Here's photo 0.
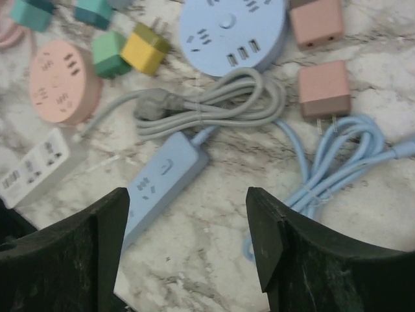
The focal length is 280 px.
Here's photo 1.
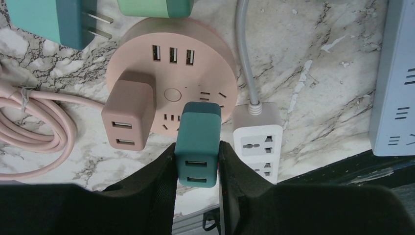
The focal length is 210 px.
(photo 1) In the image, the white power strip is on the right.
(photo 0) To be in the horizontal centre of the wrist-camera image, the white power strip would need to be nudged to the right.
